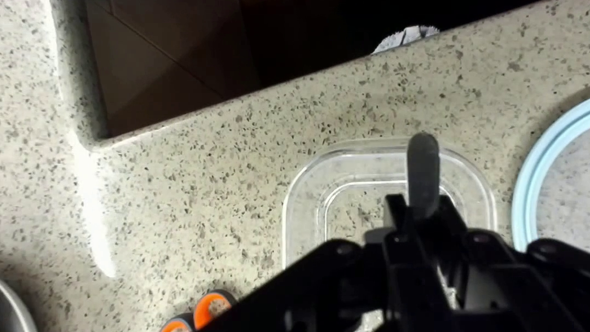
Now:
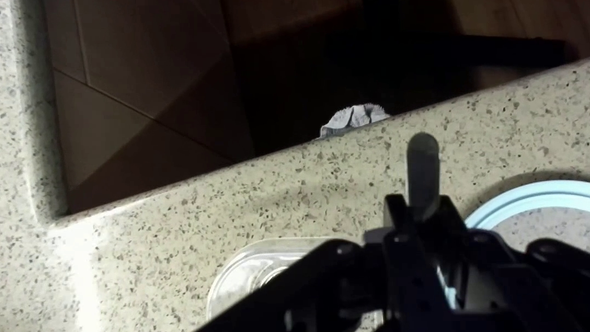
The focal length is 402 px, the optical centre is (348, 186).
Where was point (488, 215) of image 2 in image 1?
[571, 125]
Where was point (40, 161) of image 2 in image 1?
[78, 80]
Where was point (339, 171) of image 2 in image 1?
[407, 83]
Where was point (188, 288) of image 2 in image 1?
[247, 207]
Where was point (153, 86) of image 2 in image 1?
[174, 25]
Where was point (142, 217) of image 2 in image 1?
[194, 135]
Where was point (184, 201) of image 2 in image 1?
[238, 118]
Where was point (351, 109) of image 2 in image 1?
[403, 33]
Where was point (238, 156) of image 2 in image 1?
hidden
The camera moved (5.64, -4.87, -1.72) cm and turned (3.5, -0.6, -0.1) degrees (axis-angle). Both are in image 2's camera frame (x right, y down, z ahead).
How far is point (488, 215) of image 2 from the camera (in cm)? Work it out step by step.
Match in image 1: (571, 125)
Lens distortion: small
With the camera's turn undone = (571, 125) rotated by (-3.5, 0.6, 0.1) degrees = (575, 150)
Shift in x = 575 − 488 = 87 px
Pixels from centre = 575 − 348 = 227 px
Depth = (focal length × move right − pixels from centre × move ahead) / shift = (402 × 5.64 − 227 × (-1.72)) / 87 = (2267.28 − (-390.44)) / 87 = 2657.72 / 87 = 30.5 cm
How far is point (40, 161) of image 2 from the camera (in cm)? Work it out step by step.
Match in image 1: (78, 80)
Lens distortion: small
With the camera's turn undone = (78, 80) rotated by (-3.5, 0.6, 0.1) degrees = (88, 106)
Shift in y = 106 − 161 = -55 px
Pixels from centre = 106 − 186 = -80 px
Depth = (focal length × move down − pixels from centre × move ahead) / shift = (402 × (-4.87) − (-80) × (-1.72)) / (-55) = (-1957.74 − 137.6) / (-55) = -2095.34 / (-55) = 38.1 cm
